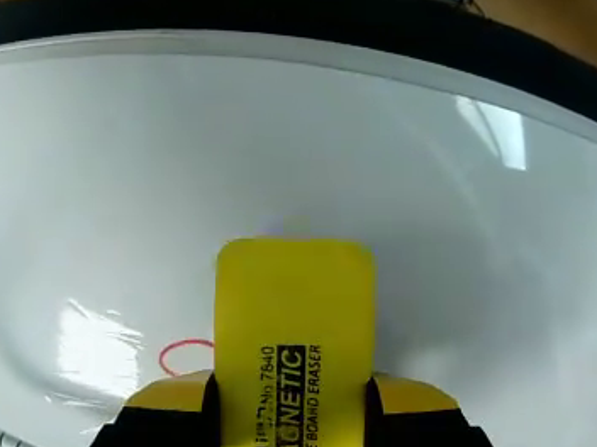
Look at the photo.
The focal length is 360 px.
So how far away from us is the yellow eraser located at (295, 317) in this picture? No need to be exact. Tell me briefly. 4 inches, roughly.
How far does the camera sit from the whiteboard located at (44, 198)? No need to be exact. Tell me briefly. Roughly 6 inches from the viewpoint.
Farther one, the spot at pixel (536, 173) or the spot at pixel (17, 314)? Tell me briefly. The spot at pixel (536, 173), I'd say.
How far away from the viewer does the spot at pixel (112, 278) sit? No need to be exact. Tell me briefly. Looks like 6 inches.
